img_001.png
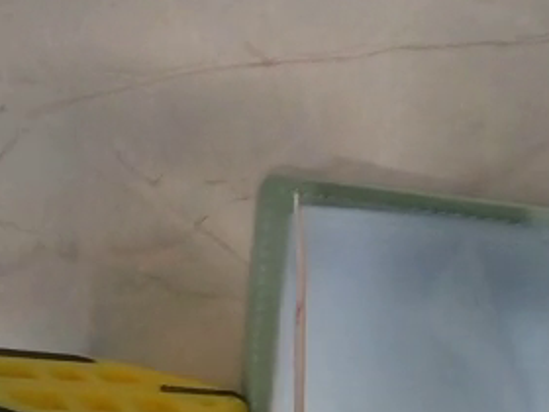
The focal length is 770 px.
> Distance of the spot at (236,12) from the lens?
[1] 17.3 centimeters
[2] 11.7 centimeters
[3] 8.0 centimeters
[1]
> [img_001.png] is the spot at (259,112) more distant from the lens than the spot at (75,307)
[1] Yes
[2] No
[2]
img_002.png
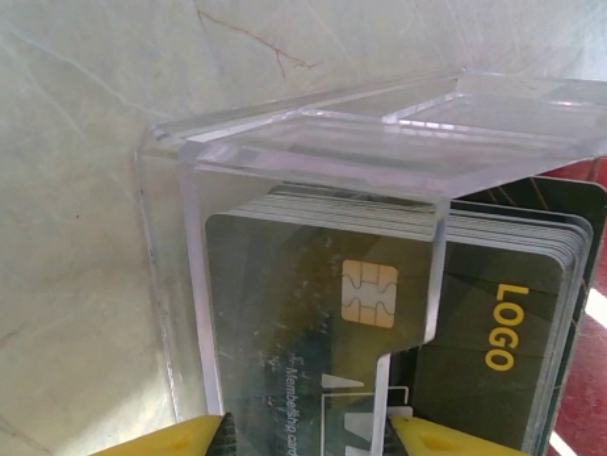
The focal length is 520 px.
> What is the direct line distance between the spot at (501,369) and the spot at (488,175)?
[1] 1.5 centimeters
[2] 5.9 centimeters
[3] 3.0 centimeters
[3]
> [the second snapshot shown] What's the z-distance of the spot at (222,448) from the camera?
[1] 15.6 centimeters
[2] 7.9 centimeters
[2]
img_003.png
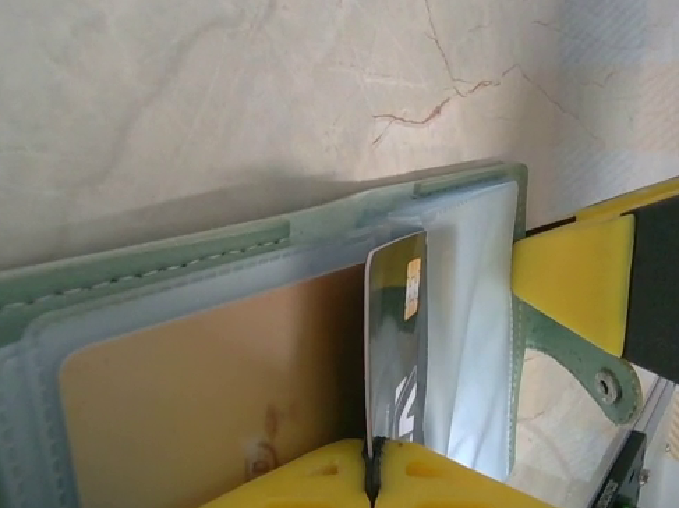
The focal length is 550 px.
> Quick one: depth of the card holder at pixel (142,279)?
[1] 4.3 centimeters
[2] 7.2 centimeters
[2]
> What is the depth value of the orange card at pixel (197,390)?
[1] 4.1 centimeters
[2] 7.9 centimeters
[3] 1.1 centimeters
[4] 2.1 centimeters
[2]
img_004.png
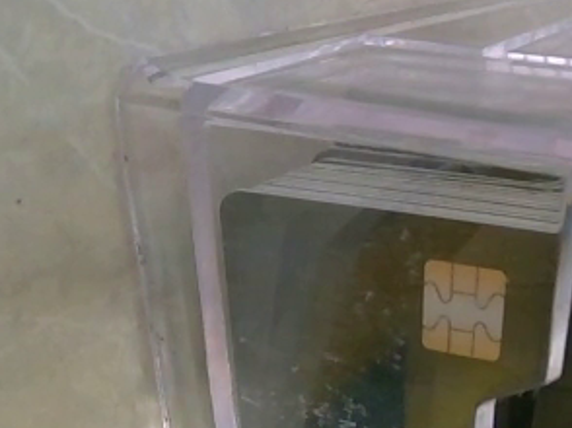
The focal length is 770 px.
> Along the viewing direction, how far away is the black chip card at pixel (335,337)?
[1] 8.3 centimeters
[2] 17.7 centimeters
[1]
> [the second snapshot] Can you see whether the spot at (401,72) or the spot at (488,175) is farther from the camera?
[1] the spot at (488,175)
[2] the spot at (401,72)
[2]
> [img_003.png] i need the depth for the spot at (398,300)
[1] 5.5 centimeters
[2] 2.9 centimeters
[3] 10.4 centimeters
[3]
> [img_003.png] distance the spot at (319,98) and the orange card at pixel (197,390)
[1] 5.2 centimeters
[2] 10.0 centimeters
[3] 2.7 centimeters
[1]
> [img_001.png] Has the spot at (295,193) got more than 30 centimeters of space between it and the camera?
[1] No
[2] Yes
[1]
